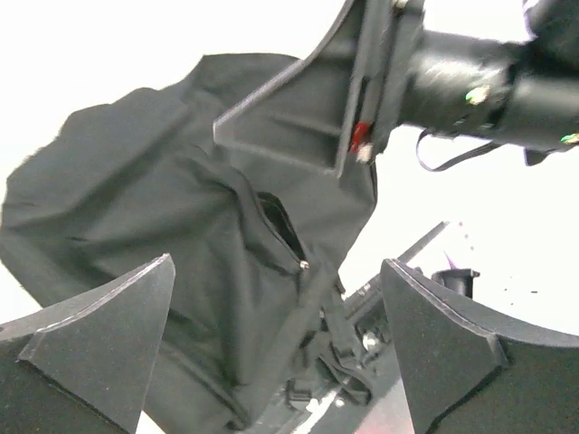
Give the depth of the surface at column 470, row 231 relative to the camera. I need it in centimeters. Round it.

77 centimeters.

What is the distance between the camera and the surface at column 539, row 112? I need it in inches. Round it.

7 inches.

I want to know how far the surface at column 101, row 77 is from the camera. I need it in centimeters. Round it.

38 centimeters.

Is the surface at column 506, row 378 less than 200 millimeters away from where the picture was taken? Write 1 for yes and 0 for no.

1

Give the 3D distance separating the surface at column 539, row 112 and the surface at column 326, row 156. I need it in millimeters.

113 millimeters.

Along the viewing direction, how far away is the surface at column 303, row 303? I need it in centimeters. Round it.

41 centimeters.

